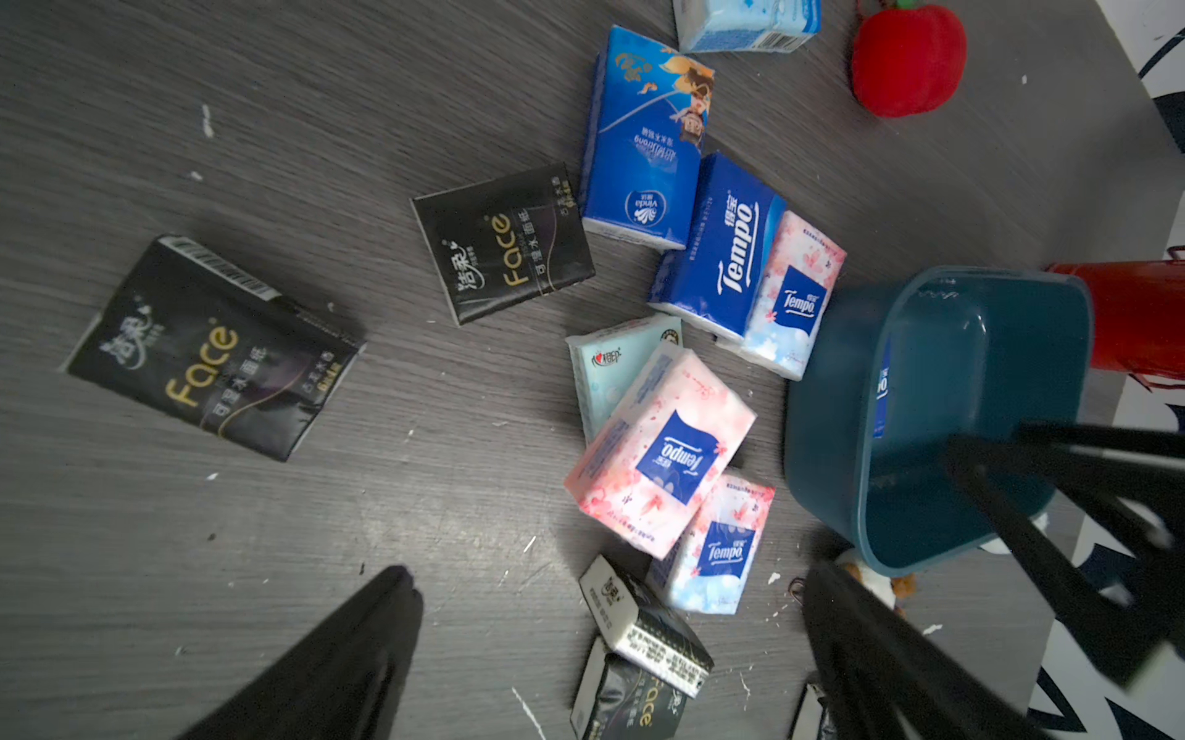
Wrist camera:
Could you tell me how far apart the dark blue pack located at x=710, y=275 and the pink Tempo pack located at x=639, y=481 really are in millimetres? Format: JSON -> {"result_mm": 97}
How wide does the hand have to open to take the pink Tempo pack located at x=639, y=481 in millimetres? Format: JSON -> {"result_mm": 70}
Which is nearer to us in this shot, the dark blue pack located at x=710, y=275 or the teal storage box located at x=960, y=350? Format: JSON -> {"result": "dark blue pack"}
